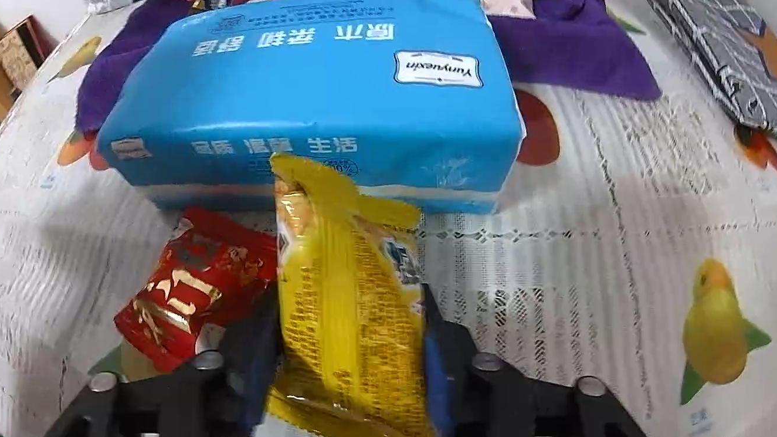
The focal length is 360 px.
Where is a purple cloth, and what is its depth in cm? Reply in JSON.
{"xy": [573, 47], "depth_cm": 15.6}
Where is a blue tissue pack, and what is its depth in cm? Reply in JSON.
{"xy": [387, 87], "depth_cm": 10.4}
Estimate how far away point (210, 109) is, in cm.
11.1
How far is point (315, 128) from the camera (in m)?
0.104
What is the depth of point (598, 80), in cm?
16.5
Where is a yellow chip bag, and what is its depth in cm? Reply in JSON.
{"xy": [348, 383], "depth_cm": 8.0}
